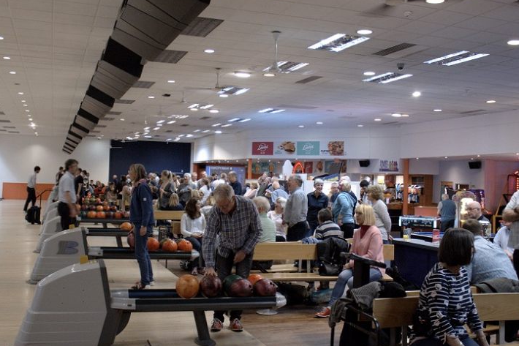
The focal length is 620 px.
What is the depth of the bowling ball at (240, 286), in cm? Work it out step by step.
Edge pixels: (228, 287), (252, 287)
Actual size ~ 20.3 cm
Size in the image = 252 - 228 = 24 px
Distance = focal length * actual size / size in the image = 620 * 20.3 / 24 = 524.4 cm
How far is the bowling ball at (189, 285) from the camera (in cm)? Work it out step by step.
Edge pixels: (175, 286), (199, 286)
Actual size ~ 19.8 cm
Size in the image = 199 - 175 = 24 px
Distance = focal length * actual size / size in the image = 620 * 19.8 / 24 = 511.5 cm
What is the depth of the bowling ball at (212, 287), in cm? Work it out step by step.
Edge pixels: (199, 286), (222, 286)
Actual size ~ 18.8 cm
Size in the image = 222 - 199 = 23 px
Distance = focal length * actual size / size in the image = 620 * 18.8 / 23 = 506.8 cm
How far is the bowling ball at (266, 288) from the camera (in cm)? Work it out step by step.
Edge pixels: (253, 287), (277, 287)
Actual size ~ 20.3 cm
Size in the image = 277 - 253 = 24 px
Distance = focal length * actual size / size in the image = 620 * 20.3 / 24 = 524.4 cm
